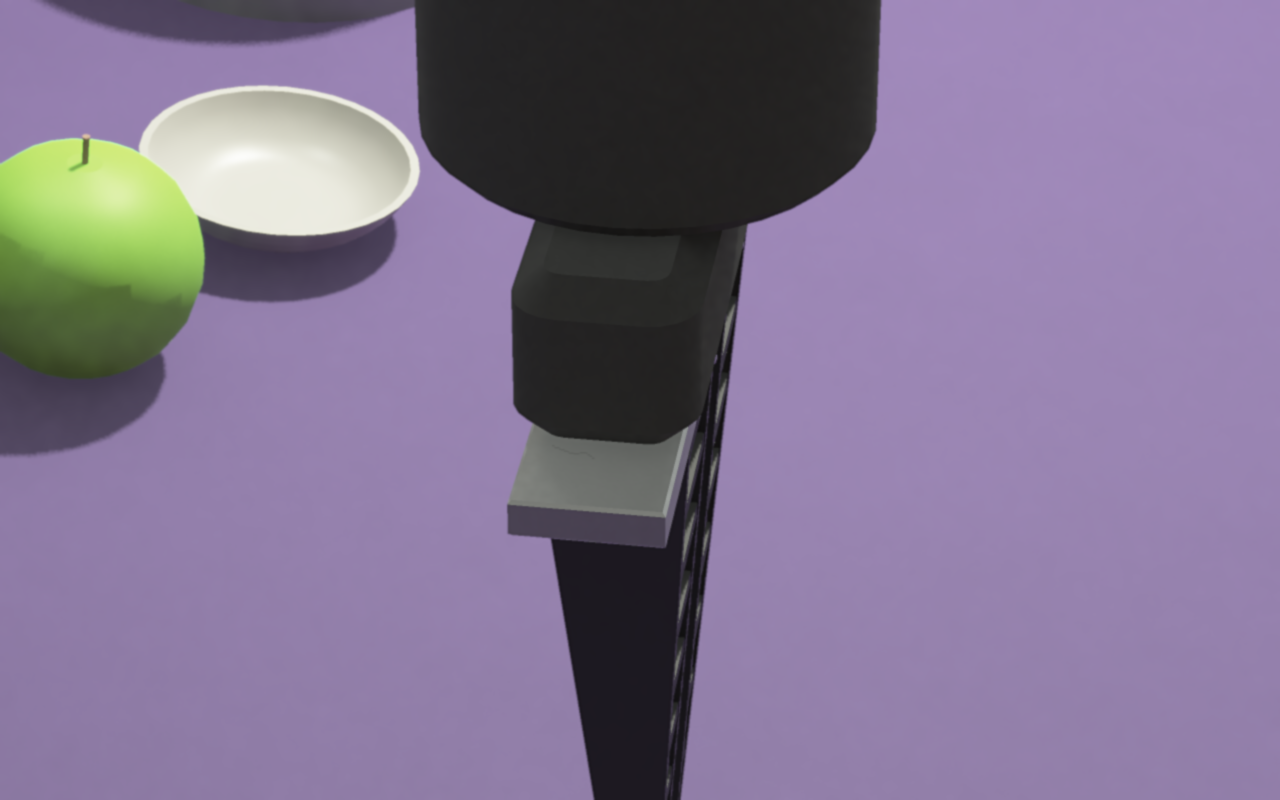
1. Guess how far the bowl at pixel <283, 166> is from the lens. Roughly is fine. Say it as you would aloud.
one hundred thirty-nine centimetres
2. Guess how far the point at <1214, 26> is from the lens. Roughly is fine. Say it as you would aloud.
one hundred fifty-seven centimetres
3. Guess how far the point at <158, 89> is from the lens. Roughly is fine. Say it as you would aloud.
one hundred forty-three centimetres
